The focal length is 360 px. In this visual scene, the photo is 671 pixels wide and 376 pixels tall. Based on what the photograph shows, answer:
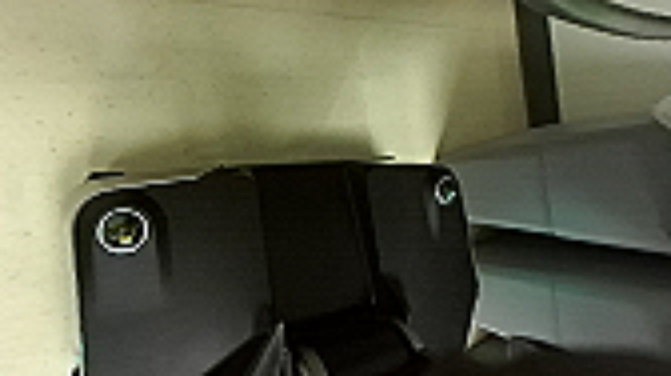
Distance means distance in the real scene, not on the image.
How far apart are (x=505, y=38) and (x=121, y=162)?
1263mm

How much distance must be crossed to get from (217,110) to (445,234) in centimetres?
54.2

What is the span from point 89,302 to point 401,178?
497mm

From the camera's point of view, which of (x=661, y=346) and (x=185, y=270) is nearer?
(x=185, y=270)

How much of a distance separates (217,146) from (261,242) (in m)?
0.353

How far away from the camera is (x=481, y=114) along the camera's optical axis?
1218 millimetres

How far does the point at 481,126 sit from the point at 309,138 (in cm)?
64.6

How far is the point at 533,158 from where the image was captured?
2.670ft

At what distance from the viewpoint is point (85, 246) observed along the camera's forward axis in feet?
1.384

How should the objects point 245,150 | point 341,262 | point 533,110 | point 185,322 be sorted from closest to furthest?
point 185,322 → point 341,262 → point 245,150 → point 533,110

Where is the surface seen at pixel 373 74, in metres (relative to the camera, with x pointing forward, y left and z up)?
(0.996, -0.105, 0.314)

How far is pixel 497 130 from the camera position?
1.257 meters

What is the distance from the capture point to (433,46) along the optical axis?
1.110 m

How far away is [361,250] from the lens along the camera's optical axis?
0.630 m

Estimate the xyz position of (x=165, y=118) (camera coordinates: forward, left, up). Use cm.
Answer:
(73.9, 34.6, 14.3)

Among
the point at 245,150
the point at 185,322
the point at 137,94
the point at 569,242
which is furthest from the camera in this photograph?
the point at 569,242

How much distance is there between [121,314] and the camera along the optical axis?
0.436 meters

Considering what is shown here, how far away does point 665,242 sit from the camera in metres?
0.635

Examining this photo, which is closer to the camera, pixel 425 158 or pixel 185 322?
pixel 185 322

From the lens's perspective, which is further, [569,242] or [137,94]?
[569,242]

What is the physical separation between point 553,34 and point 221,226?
128.9 centimetres

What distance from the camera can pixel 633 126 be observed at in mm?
653

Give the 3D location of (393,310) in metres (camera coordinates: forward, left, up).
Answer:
(0.606, -0.097, -0.204)
